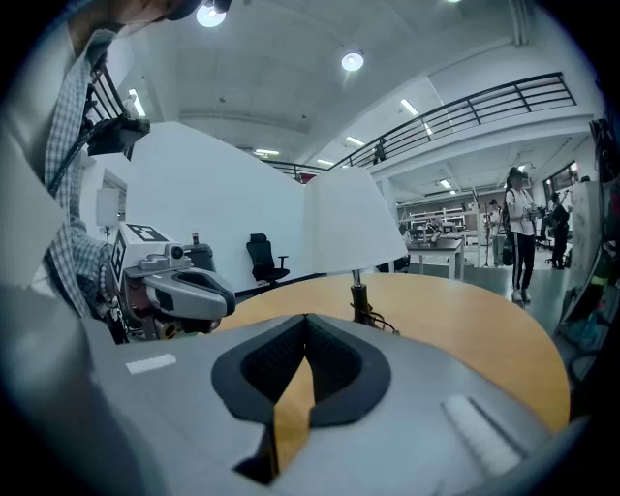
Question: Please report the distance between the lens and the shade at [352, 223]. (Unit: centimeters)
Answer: 19.2 cm.

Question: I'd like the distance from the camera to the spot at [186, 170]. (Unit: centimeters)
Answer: It's about 180.8 cm away.

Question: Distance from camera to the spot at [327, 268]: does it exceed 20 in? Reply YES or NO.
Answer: NO

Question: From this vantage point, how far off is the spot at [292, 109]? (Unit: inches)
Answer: The spot at [292, 109] sits about 154.2 in away.

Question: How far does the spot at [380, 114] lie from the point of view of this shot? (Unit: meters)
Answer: Approximately 3.643 m.

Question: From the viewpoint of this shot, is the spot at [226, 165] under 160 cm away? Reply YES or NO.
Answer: NO

